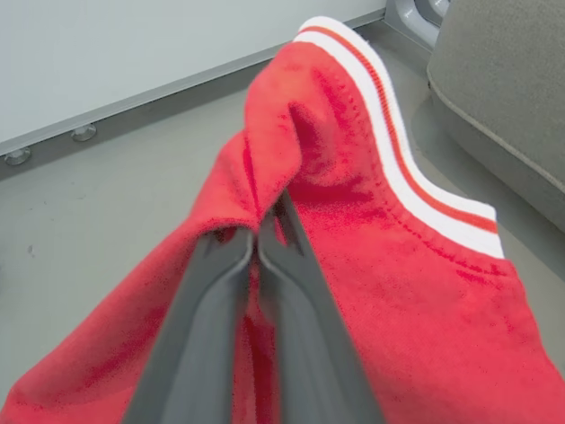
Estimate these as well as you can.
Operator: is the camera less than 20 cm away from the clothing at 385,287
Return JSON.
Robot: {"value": true}
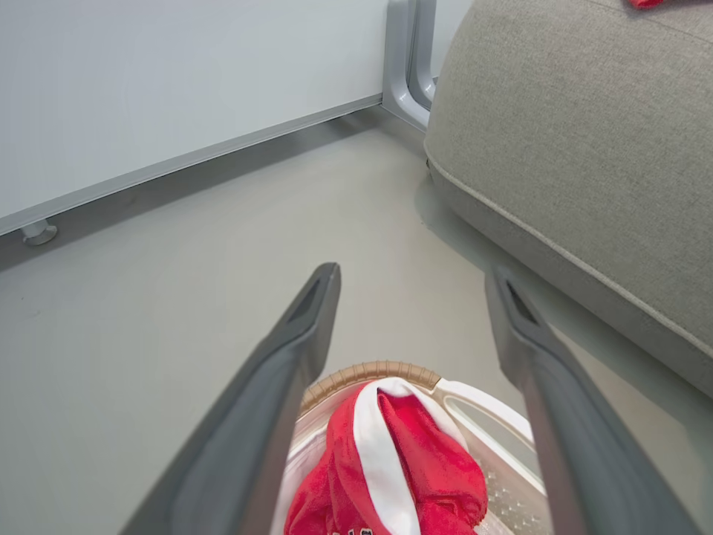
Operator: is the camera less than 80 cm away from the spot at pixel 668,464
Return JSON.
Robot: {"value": true}
